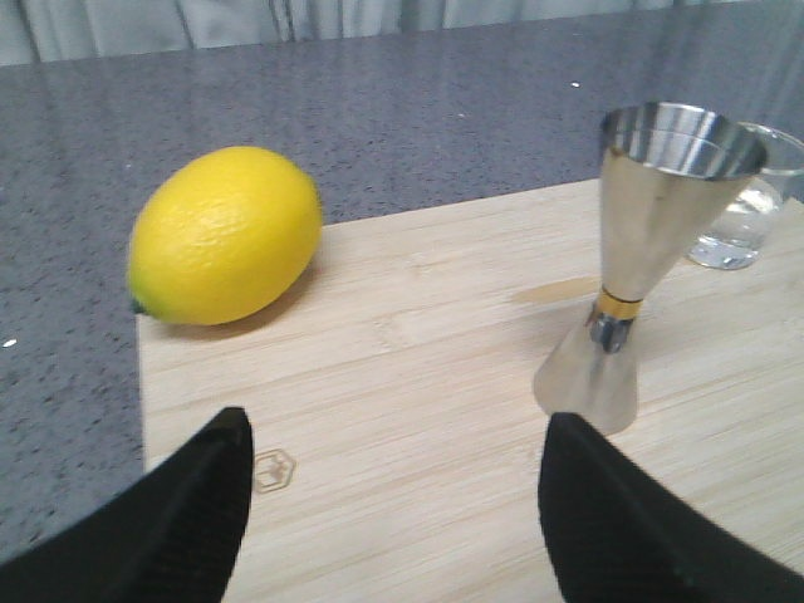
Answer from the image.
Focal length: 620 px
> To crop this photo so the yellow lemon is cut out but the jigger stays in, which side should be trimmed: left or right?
left
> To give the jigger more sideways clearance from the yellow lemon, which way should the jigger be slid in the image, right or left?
right
